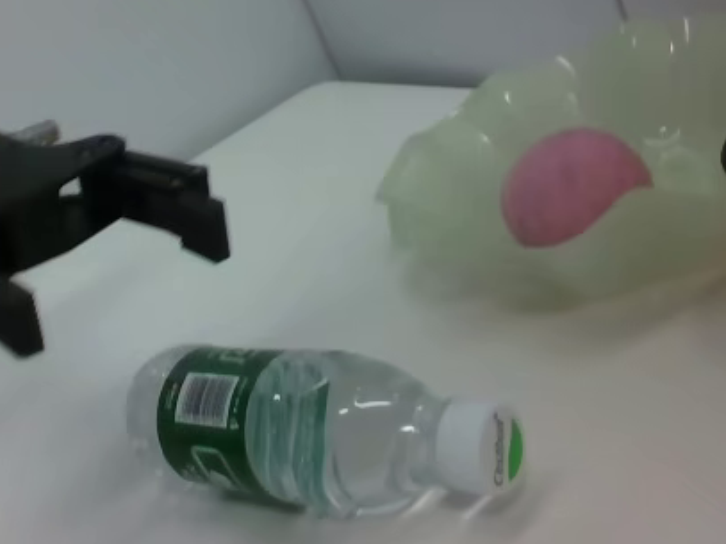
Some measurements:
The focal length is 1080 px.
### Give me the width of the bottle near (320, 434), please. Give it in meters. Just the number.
0.063

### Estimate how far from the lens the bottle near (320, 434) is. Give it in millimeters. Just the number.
401

